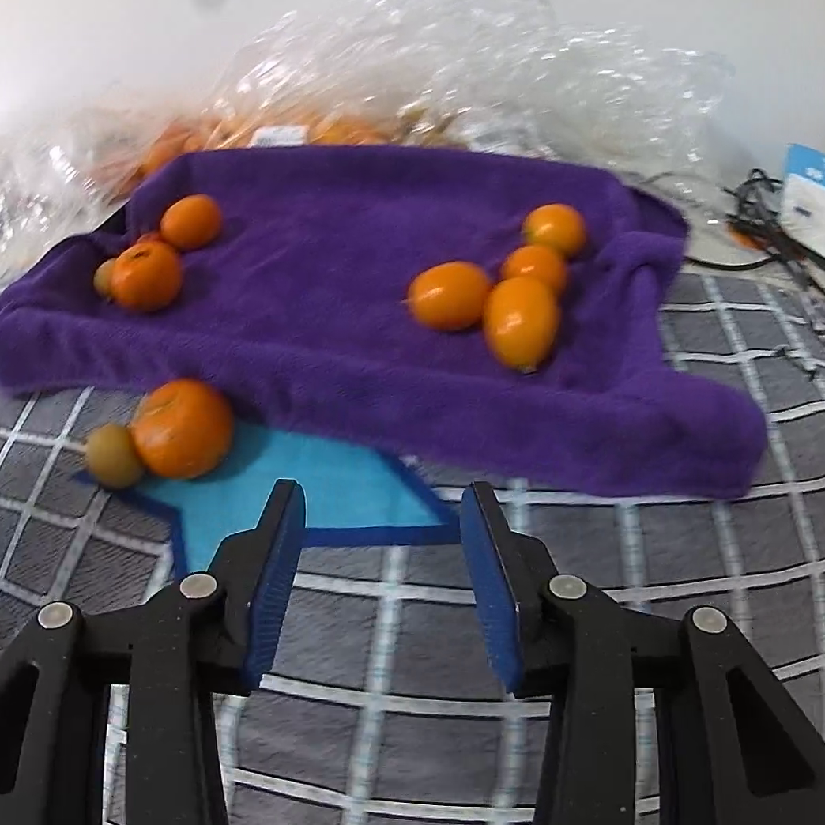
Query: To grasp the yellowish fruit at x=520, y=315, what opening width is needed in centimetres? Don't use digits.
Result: Three centimetres
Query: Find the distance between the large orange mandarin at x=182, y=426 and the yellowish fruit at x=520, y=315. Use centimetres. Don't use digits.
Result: Fourteen centimetres
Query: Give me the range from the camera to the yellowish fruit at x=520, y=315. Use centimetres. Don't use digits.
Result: Twenty centimetres
